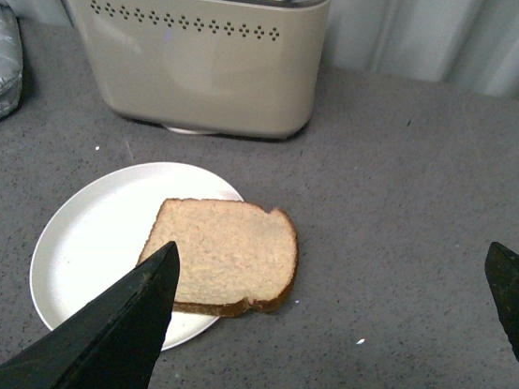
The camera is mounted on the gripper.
Does the bread appear on the right-hand side relative to the gripper?
Answer:
nope
Does the toaster appear on the right-hand side relative to the gripper?
Answer:
nope
Does the plate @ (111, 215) appear on the right-hand side relative to the gripper?
Answer:
nope
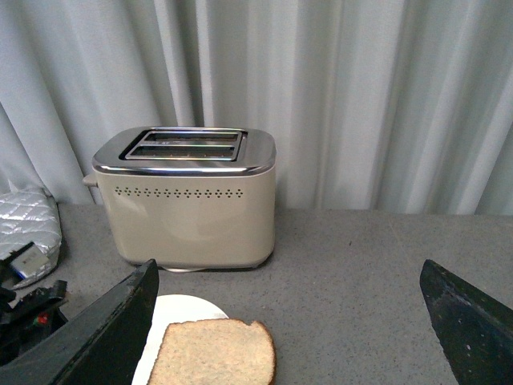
Does the toaster appear on the right-hand side relative to the gripper?
Answer:
nope
Does the bread appear on the right-hand side relative to the gripper?
Answer:
nope
Does the plate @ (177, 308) appear on the right-hand side relative to the gripper?
Answer:
nope
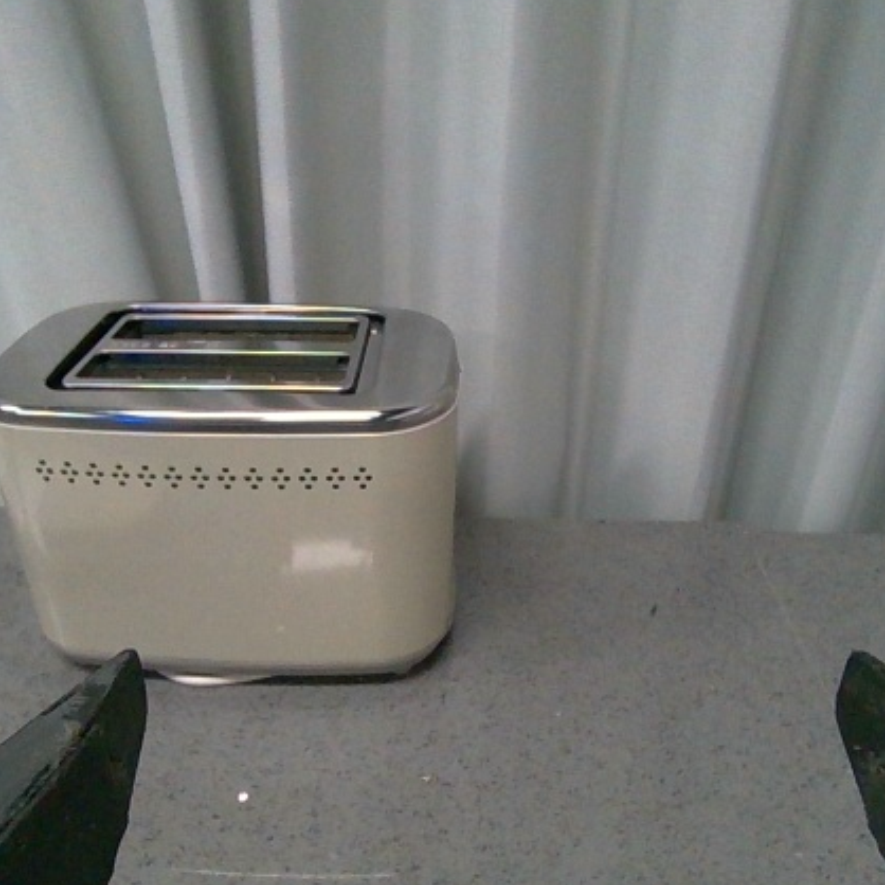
Does the toaster appear on the right-hand side relative to the gripper?
Answer:
nope
